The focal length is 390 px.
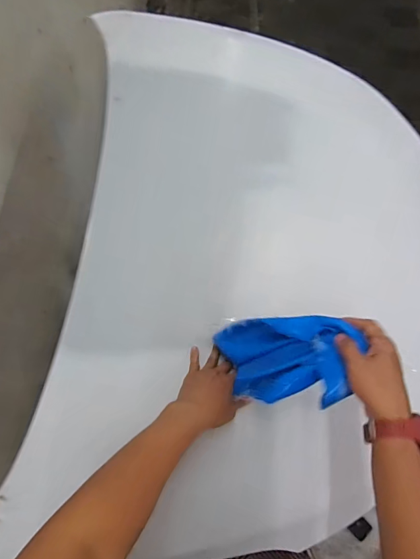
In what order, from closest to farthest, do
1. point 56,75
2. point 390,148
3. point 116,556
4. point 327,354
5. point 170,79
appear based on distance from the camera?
point 116,556, point 327,354, point 390,148, point 170,79, point 56,75

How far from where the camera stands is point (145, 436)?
47.5 centimetres

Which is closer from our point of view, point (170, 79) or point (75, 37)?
point (170, 79)

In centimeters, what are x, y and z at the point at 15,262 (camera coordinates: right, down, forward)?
(-55.8, -3.9, 120.6)

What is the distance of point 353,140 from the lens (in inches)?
42.36

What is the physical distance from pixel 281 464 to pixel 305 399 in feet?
0.385

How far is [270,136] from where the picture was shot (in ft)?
3.677

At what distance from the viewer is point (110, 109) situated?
101.7 centimetres

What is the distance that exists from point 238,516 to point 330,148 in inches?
36.59

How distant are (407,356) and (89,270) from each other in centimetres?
67.4

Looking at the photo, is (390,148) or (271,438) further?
(390,148)

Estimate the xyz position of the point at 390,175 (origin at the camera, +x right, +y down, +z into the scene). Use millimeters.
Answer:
(463, -256, 994)

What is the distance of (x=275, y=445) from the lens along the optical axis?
2.041 feet

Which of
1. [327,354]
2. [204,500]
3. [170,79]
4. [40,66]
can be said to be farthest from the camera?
[40,66]

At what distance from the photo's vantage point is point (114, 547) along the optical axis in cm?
34.4

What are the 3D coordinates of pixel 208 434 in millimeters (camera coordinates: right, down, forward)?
(0, 268, 632)

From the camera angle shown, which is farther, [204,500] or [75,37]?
[75,37]

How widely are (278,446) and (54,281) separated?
3.291ft

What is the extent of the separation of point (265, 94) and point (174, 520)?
1101 mm

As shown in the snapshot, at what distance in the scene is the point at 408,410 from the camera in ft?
1.411

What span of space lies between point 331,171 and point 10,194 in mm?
920

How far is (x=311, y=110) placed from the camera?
1132mm

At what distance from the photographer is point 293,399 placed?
2.104 feet
